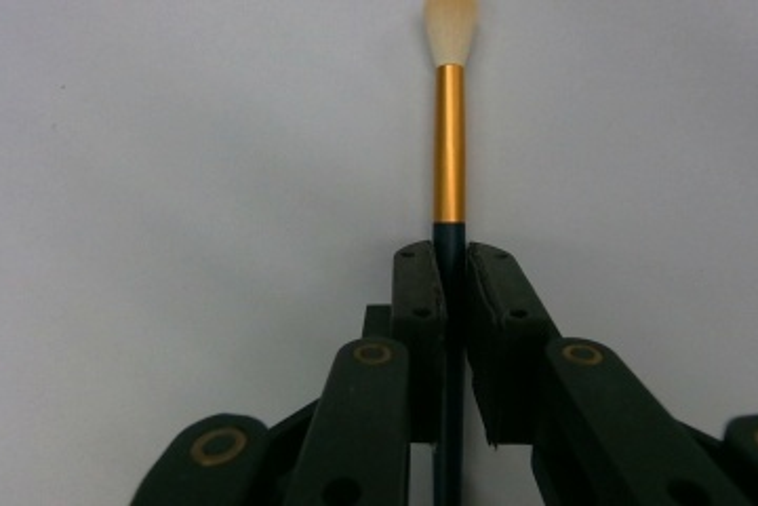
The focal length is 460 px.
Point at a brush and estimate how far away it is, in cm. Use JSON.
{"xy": [453, 26], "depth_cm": 9.0}
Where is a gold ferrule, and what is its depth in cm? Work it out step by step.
Location: (451, 83)
Edges: (449, 66), (449, 222)
Apparent size = 222 − 66 = 156 px
Physical size ≈ 3.2 cm
Distance from the camera = focal length × physical size / apparent size = 460 × 3.2 / 156 = 9.4 cm
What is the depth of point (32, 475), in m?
0.109
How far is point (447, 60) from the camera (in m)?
0.094
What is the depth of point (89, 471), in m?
0.108
